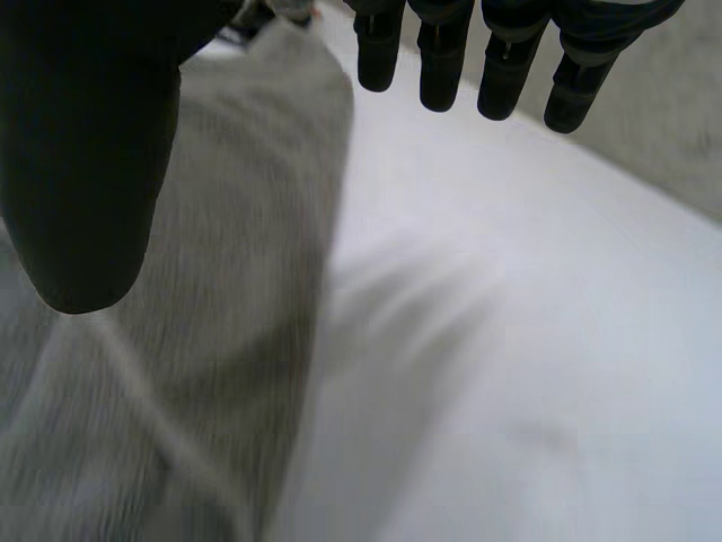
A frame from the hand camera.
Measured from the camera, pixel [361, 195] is 14 in away.
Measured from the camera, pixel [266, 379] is 8 in away.
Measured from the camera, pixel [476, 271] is 12 in away.
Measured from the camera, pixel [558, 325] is 12 in away.
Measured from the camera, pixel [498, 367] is 10 in away.
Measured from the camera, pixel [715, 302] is 15 in away.
